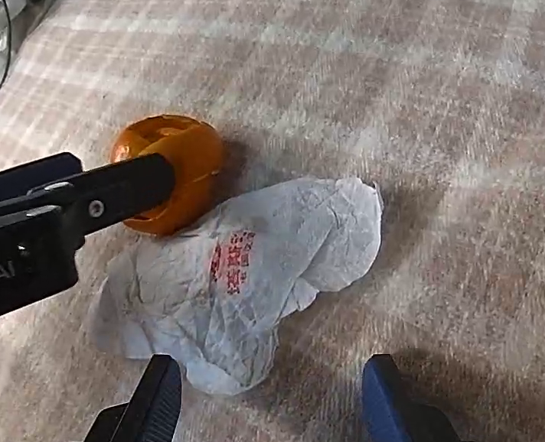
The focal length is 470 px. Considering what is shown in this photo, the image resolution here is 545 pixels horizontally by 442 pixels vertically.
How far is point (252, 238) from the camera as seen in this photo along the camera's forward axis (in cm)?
15.8

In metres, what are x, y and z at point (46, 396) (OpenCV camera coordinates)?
(-0.103, 0.079, 0.185)

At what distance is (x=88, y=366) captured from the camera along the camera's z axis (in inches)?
7.19

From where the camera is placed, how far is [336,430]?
0.398 feet

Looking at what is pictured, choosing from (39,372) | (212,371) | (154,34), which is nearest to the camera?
(212,371)

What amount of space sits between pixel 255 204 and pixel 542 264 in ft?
0.325

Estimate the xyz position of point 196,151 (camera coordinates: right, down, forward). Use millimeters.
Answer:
(-29, -27, 176)

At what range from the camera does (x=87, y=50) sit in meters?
0.305

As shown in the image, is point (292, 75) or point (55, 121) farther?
point (55, 121)

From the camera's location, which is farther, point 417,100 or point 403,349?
point 417,100

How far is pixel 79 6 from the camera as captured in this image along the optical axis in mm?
342

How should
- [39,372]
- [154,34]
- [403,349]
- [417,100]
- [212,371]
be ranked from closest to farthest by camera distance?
[403,349] → [212,371] → [417,100] → [39,372] → [154,34]

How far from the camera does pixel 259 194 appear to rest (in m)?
0.171

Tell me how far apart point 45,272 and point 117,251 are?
10.6 cm

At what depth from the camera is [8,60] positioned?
1.167 ft

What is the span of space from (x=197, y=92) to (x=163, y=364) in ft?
0.503

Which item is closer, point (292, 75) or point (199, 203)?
point (199, 203)

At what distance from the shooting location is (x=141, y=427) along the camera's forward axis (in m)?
0.086

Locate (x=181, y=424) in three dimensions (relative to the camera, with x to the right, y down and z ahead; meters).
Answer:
(-0.030, 0.067, 0.143)

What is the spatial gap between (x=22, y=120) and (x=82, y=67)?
0.201 ft

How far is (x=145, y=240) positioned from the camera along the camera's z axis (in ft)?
0.624

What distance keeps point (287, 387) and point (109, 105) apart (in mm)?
199
